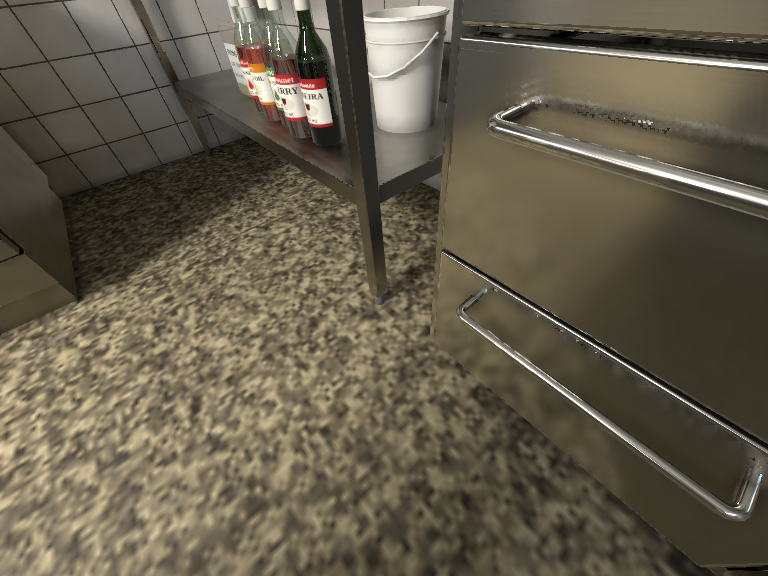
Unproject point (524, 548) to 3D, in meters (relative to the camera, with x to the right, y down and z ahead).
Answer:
(0.212, 0.394, 0.462)

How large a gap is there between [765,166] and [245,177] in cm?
152.4

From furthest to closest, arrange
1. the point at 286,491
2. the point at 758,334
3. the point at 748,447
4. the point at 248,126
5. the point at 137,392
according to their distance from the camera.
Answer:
the point at 248,126 > the point at 137,392 > the point at 286,491 > the point at 748,447 > the point at 758,334

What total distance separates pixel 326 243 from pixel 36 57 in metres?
1.291

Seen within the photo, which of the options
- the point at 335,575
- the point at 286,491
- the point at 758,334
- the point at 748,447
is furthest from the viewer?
the point at 286,491

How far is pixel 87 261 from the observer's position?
3.364ft

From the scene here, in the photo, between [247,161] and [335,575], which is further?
[247,161]

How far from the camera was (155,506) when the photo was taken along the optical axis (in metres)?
0.532

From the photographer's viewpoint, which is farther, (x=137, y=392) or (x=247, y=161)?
(x=247, y=161)

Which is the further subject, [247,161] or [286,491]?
[247,161]

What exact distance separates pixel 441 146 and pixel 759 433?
658 millimetres

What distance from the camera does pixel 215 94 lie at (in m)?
1.148

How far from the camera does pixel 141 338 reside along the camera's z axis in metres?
0.786

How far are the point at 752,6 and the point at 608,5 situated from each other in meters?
0.062

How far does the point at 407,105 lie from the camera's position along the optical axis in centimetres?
72.0

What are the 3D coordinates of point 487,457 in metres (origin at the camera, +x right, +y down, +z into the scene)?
(0.186, 0.304, 0.548)

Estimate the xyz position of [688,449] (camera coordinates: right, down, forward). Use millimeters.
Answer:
(276, 147, 277)

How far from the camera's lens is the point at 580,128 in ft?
0.701

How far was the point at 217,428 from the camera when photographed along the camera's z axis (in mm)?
616

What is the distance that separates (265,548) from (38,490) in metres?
0.456

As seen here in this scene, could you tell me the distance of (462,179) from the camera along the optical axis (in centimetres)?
31.8

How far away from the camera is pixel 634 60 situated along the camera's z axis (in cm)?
17.6

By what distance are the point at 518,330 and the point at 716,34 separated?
0.282 m
